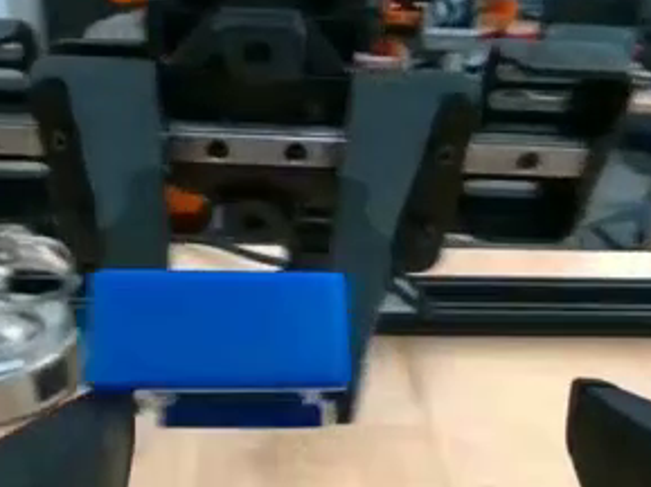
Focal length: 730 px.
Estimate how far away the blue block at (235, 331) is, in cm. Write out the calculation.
True size ≈ 3.6 cm
Opposite edges: (86, 331), (348, 331)
Apparent size = 348 - 86 = 262 px
Depth = focal length * true size / apparent size = 730 * 3.6 / 262 = 10.0 cm
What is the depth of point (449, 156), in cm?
16.9
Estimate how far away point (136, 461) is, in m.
0.41
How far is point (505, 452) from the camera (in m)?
0.43
